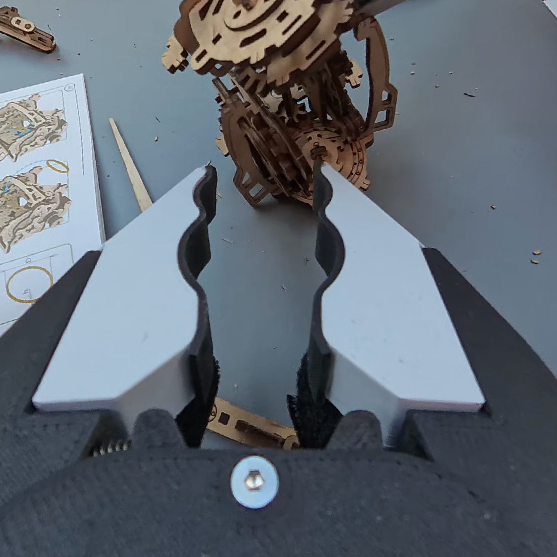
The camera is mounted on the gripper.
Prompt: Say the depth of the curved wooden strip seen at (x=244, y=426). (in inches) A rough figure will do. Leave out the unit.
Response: 6

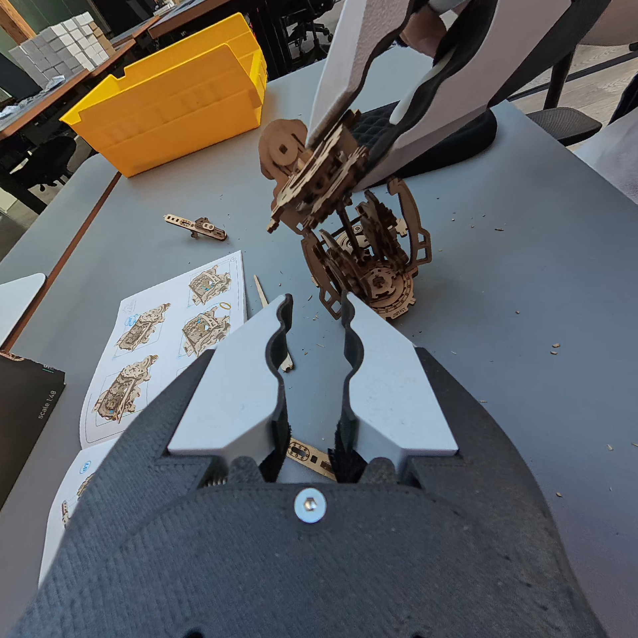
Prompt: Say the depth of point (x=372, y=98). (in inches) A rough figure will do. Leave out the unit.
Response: 15

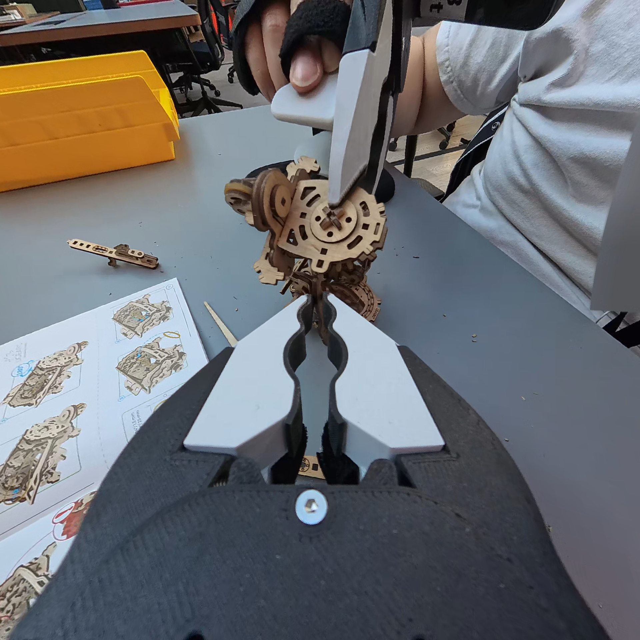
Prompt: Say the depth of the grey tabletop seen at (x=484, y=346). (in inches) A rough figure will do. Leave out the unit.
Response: 8

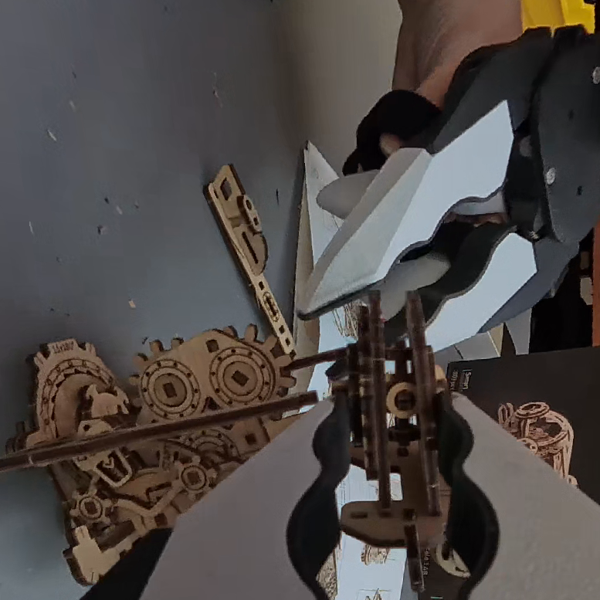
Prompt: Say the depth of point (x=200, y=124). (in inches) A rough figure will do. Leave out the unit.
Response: 11

